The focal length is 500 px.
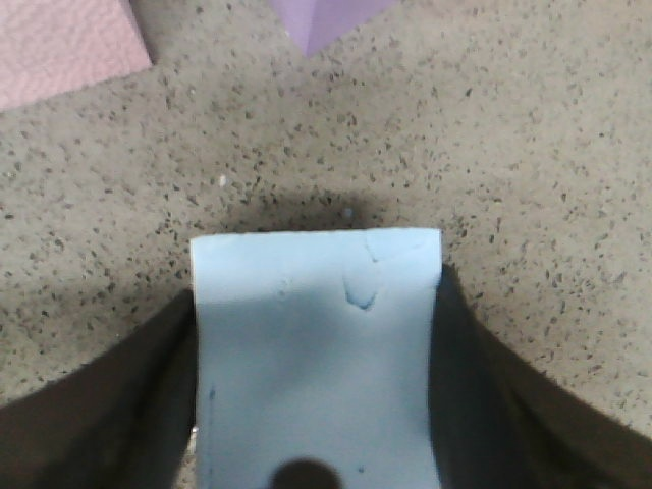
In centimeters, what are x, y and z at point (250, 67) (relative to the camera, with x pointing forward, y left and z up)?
(18.1, 2.8, 5.6)

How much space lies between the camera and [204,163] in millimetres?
176

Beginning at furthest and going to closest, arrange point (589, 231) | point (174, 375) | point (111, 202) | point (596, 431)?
1. point (589, 231)
2. point (111, 202)
3. point (174, 375)
4. point (596, 431)

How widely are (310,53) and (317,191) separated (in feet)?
0.165

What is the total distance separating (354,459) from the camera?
0.363 ft

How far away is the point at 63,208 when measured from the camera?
16.8 centimetres

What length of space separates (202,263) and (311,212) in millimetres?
75

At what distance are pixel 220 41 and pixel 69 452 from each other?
5.95 inches

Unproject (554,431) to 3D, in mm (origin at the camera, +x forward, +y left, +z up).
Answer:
(69, -31, -29)

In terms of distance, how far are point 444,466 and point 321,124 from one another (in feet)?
0.394

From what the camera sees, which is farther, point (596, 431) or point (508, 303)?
point (508, 303)

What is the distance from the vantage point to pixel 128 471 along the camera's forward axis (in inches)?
3.01

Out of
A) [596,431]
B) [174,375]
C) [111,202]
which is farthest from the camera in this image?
[111,202]

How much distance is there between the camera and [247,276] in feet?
0.358

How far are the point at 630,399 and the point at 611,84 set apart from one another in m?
0.121

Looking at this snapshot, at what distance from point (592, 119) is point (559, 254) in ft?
0.180

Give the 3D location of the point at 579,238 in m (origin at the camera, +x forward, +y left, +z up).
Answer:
(0.191, -0.096, -0.006)

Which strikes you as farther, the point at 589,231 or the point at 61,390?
the point at 589,231

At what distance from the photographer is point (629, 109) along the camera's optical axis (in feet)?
0.653

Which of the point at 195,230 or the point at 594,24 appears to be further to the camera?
the point at 594,24

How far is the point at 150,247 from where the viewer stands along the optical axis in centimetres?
17.0

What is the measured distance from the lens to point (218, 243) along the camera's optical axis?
0.109m

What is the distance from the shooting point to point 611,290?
191mm
